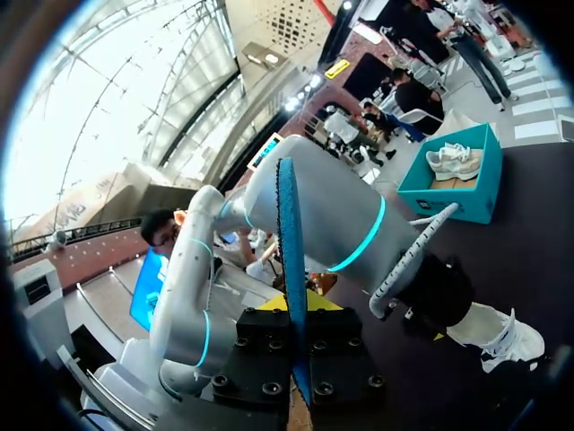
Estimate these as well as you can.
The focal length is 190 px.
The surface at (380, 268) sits 0.16m from the camera.
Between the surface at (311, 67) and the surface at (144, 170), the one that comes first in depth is the surface at (144, 170).
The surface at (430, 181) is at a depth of 0.67m.
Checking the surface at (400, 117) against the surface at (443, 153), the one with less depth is the surface at (443, 153).
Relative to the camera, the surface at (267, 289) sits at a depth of 0.90m.
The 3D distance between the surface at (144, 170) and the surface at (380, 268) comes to 5.99m.
